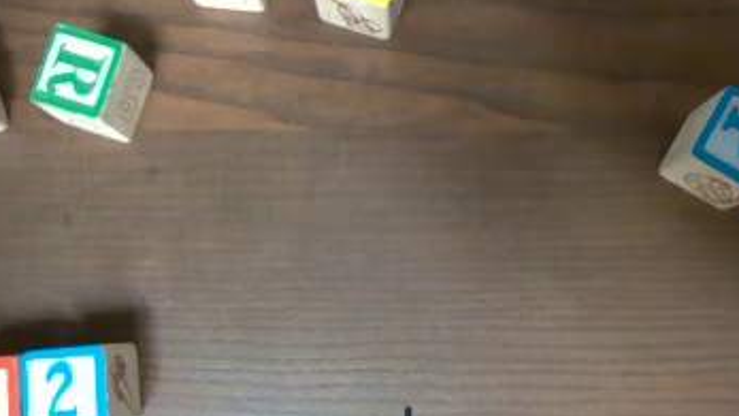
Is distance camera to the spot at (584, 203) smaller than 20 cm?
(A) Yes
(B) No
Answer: (B)
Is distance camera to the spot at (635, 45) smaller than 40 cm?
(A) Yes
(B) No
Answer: (A)
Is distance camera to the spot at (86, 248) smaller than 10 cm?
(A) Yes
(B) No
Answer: (B)
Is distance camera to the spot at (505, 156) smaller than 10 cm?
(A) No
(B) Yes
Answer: (A)
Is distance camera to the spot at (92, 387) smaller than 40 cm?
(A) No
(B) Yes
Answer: (B)
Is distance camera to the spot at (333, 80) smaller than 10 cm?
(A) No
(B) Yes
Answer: (A)
